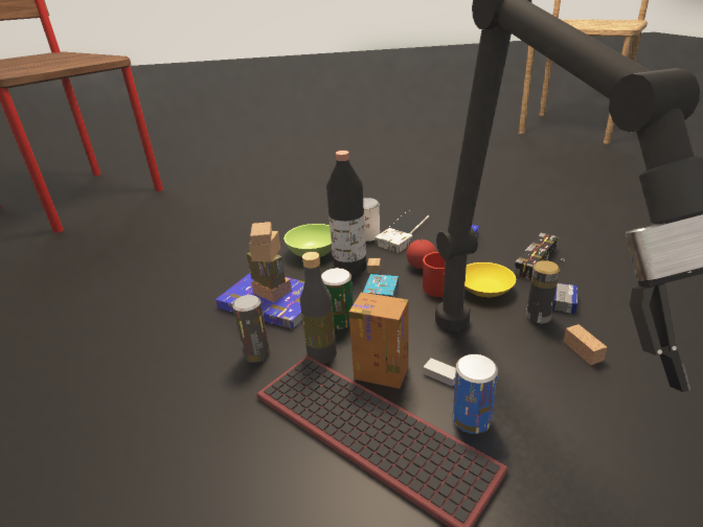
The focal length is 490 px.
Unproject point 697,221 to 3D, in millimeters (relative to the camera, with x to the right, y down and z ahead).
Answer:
(350, -43, 475)

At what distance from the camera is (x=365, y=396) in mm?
873

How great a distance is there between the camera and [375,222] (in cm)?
138.9

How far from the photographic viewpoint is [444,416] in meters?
0.84

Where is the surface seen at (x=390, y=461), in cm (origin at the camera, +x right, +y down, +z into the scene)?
(6.1, 30.7, 75.4)

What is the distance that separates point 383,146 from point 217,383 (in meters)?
1.51

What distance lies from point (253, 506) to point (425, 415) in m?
0.31

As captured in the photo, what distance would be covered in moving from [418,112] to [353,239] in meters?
1.75

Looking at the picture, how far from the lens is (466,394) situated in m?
0.77

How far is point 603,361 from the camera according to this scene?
0.93 m

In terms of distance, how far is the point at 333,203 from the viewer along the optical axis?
1.18m

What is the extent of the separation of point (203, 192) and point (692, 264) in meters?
1.63

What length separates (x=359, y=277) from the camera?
1253 mm

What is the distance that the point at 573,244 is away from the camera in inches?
52.67

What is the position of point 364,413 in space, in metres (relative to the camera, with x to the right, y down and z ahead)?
(0.023, 0.258, 0.839)

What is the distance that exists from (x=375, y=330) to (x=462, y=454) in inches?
9.67

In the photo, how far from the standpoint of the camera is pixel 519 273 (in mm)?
1208

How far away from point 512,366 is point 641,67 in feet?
1.96
